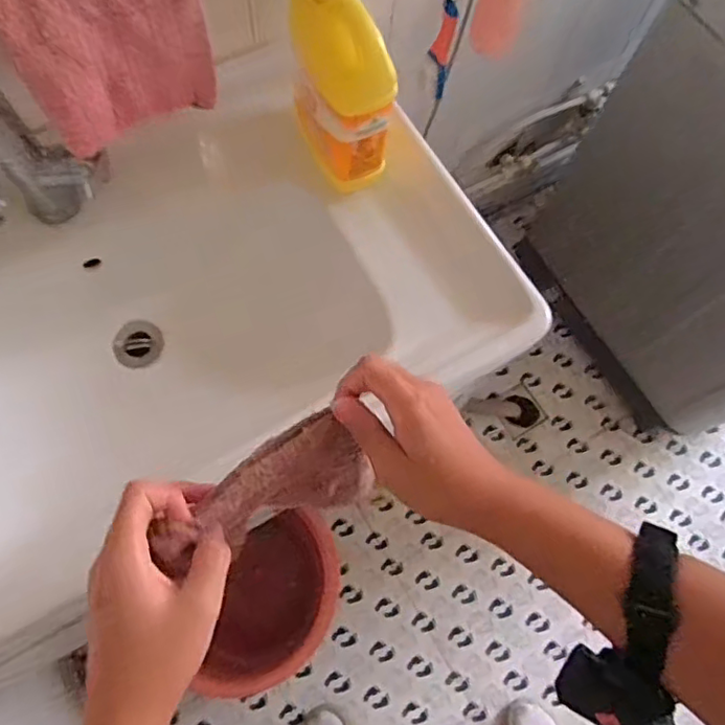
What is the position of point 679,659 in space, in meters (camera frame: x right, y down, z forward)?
(0.185, 0.173, 0.371)

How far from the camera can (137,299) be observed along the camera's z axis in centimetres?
74.2

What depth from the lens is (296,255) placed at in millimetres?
788

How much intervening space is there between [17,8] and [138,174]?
10.51 inches

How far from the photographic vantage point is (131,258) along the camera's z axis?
2.364ft

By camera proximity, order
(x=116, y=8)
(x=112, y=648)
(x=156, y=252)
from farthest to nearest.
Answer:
(x=156, y=252) > (x=116, y=8) > (x=112, y=648)

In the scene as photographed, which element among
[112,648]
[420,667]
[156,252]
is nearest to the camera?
[112,648]

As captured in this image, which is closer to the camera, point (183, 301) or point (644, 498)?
point (183, 301)

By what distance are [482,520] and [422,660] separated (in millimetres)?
917

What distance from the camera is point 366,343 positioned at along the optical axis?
0.83m

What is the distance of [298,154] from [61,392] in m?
0.40

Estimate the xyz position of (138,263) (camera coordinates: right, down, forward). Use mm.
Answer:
(-271, -121, 727)

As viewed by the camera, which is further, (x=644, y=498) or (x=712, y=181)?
(x=644, y=498)

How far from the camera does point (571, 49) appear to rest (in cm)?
108.4

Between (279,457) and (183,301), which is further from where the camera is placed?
(183,301)

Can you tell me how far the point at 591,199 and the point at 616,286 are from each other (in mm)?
190

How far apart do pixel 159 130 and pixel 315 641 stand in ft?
3.16

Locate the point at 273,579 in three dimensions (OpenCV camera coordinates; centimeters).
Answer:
(-17.1, 41.4, 120.2)

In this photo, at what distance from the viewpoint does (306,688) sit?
46.16 inches

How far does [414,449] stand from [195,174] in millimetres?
481

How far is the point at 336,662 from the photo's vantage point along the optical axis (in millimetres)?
1189

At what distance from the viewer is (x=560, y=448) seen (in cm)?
132.8

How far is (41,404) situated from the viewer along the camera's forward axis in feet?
2.31
